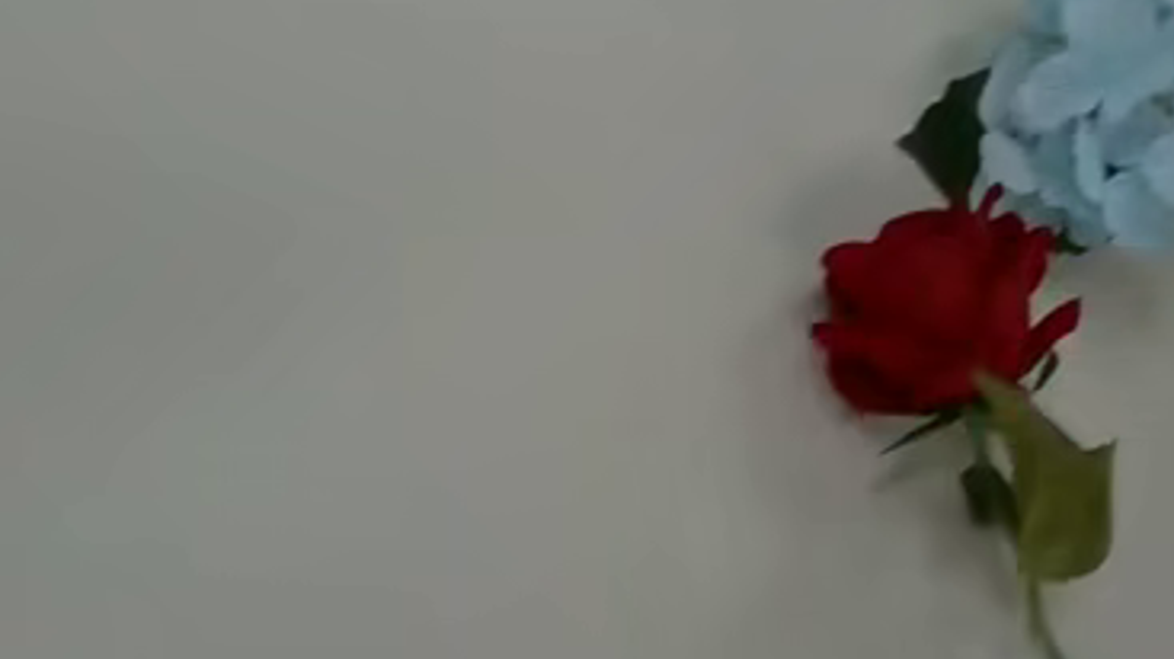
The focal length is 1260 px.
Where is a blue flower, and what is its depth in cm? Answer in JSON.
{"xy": [1130, 91], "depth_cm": 43.4}
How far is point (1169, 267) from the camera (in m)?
0.53
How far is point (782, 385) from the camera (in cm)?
40.7
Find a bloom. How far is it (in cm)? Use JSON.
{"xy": [906, 318], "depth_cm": 38.3}
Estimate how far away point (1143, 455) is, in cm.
48.8
